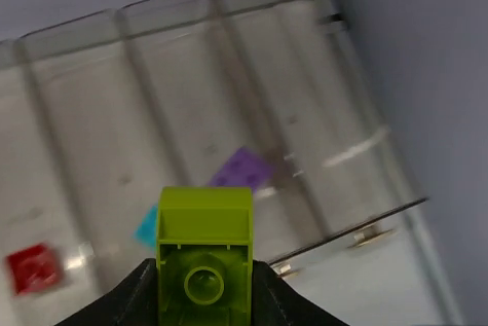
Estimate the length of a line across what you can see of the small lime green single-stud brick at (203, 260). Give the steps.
Actual size ~ 3.1 cm
Edges: (156, 260), (252, 260)
Size in the image = 252 - 156 = 96 px
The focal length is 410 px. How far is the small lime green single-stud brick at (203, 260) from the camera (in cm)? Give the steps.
Distance = focal length * actual size / size in the image = 410 * 3.1 / 96 = 13.2 cm
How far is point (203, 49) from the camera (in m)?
0.37
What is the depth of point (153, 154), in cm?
34.9
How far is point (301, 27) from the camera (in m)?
0.39
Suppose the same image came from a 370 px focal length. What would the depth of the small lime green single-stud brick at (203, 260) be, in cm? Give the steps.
Distance = focal length * actual size / size in the image = 370 * 3.1 / 96 = 11.9 cm
